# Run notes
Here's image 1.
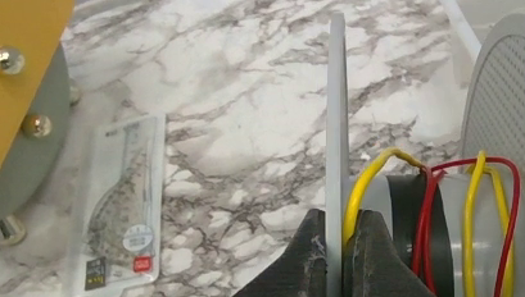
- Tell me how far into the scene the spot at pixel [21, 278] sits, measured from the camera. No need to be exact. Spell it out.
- twenty inches
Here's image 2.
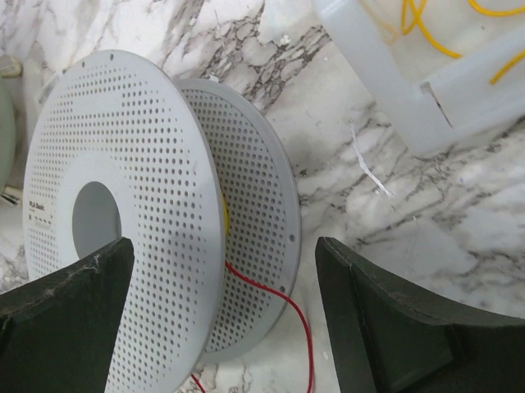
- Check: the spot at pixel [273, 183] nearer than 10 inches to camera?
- yes
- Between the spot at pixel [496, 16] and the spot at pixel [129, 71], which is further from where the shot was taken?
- the spot at pixel [129, 71]
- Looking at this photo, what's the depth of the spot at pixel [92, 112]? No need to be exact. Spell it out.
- eight inches
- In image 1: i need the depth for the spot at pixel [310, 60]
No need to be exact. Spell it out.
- twenty-one inches
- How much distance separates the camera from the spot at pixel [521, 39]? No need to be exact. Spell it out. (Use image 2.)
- four inches
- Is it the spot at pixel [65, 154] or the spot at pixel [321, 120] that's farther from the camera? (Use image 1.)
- the spot at pixel [65, 154]
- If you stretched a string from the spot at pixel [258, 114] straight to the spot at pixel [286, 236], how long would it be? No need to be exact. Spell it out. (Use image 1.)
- five inches
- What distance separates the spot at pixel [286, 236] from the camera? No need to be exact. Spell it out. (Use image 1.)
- eighteen inches
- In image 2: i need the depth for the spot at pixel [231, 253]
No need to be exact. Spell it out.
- nine inches
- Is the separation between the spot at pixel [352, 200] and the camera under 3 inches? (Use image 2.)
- no
